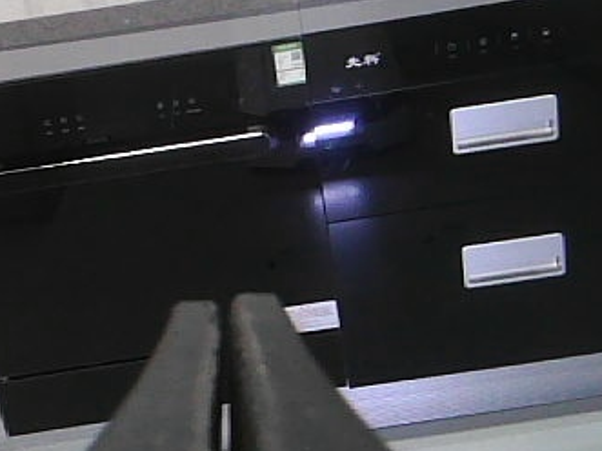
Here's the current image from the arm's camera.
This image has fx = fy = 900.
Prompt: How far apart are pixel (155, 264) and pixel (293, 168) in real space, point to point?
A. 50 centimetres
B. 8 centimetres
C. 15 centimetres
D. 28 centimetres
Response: D

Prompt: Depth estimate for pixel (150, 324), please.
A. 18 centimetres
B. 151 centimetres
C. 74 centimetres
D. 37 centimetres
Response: B

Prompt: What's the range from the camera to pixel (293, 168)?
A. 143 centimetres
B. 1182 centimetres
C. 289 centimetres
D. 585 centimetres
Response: A

